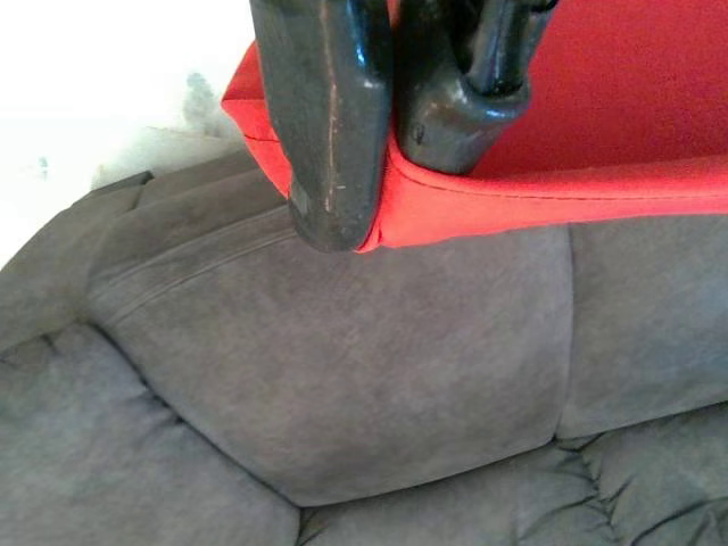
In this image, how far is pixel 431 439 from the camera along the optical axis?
1.990ft

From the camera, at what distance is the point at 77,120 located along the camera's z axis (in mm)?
710

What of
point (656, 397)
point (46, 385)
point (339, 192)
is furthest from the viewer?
point (656, 397)

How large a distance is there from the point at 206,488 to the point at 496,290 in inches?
16.60

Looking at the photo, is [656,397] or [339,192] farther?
[656,397]

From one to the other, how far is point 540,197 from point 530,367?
1.710 feet

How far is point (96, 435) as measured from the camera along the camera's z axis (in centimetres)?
42.1

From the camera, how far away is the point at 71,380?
404 mm

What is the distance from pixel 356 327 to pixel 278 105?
40.9 cm

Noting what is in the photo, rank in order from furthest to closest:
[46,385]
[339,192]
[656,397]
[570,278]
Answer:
[656,397]
[570,278]
[46,385]
[339,192]

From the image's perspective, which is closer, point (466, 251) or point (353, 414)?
point (466, 251)

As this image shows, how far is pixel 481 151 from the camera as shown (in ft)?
0.202

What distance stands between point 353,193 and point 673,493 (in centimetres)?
85.3

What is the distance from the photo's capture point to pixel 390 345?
47.7 centimetres

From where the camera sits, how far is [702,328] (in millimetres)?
528

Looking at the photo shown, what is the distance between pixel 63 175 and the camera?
2.515 ft

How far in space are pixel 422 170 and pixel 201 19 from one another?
72.2 centimetres

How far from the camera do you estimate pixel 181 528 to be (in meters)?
0.531

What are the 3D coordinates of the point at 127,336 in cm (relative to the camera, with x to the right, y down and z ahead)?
(-24.1, 6.6, 45.2)

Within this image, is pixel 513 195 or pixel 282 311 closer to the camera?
pixel 513 195

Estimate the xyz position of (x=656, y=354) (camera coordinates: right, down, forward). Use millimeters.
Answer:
(364, 104, 557)

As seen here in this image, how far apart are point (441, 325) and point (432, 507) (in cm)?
41.1

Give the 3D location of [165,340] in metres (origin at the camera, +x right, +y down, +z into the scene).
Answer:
(-0.204, 0.071, 0.456)
